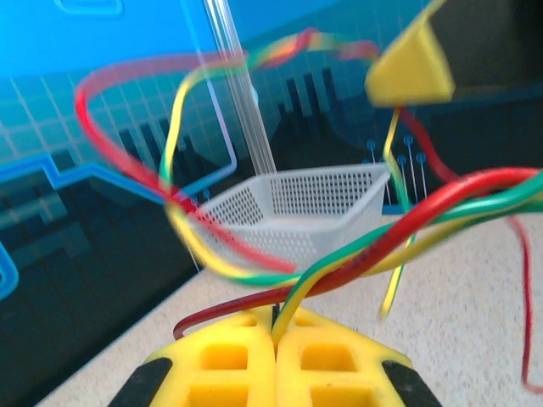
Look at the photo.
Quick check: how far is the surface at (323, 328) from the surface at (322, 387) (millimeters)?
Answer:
18 mm
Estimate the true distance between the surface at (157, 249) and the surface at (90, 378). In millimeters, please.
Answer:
225 mm
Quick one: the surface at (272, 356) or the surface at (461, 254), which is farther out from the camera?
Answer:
The surface at (461, 254)
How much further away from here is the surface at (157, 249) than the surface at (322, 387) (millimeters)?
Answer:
545 mm
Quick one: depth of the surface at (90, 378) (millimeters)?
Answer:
440 mm
